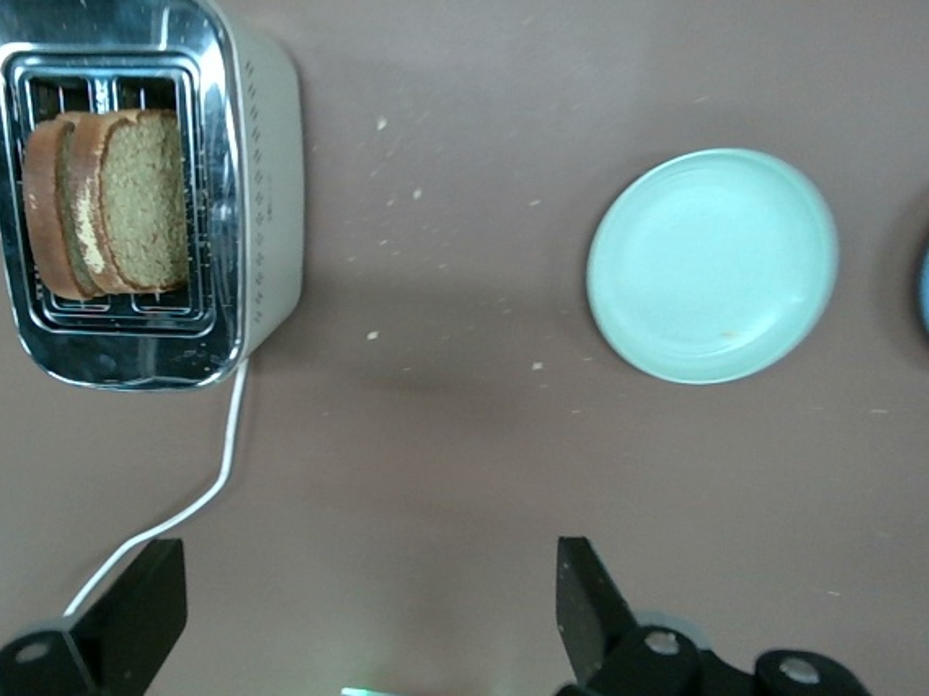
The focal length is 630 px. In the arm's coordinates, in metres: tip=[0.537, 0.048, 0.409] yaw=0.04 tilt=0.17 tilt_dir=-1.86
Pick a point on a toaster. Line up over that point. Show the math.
Toaster: at (98, 36)
Where the gripper would land: (426, 267)
Error right in the picture ≈ -0.176 m
Error up in the picture ≈ 0.167 m
Picture right, in the arm's axes = (cos(yaw), sin(yaw)) = (cos(0.04), sin(0.04)) = (0.999, 0.040)
Picture up, in the arm's axes = (-sin(yaw), cos(yaw)) = (-0.040, 0.999)
Move = error right × picture right + error up × picture up = -0.176 × (0.999, 0.040) + 0.167 × (-0.040, 0.999) = (-0.183, 0.160) m
Goal = tip + move = (0.537, 0.048) + (-0.183, 0.160) = (0.354, 0.208) m
Length of the move = √((-0.183)² + 0.160²) = 0.243 m
Lined up before moving (within 0.02 m)? 0.243 ≥ 0.02, so no
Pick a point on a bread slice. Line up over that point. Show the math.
Bread slice: at (126, 154)
Where the gripper would land: (426, 267)
Error right in the picture ≈ -0.157 m
Error up in the picture ≈ 0.102 m
Picture right, in the arm's axes = (cos(yaw), sin(yaw)) = (cos(0.04), sin(0.04)) = (0.999, 0.040)
Picture up, in the arm's axes = (-sin(yaw), cos(yaw)) = (-0.040, 0.999)
Move = error right × picture right + error up × picture up = -0.157 × (0.999, 0.040) + 0.102 × (-0.040, 0.999) = (-0.161, 0.096) m
Goal = tip + move = (0.537, 0.048) + (-0.161, 0.096) = (0.376, 0.144) m
Length of the move = √((-0.161)² + 0.096²) = 0.187 m
Lined up before moving (within 0.02 m)? 0.187 ≥ 0.02, so no
